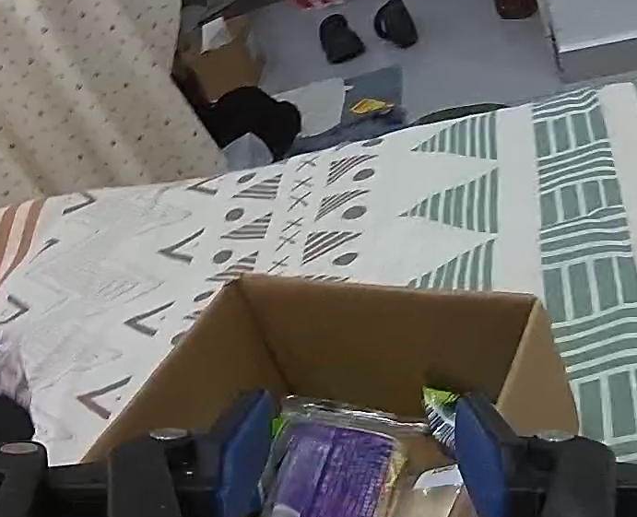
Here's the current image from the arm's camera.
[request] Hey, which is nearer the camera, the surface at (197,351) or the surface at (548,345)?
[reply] the surface at (548,345)
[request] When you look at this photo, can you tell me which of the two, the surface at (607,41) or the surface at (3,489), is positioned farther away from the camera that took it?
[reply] the surface at (607,41)
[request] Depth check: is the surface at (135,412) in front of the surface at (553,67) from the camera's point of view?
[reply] yes
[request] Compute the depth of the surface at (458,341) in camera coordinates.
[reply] 27.3 cm
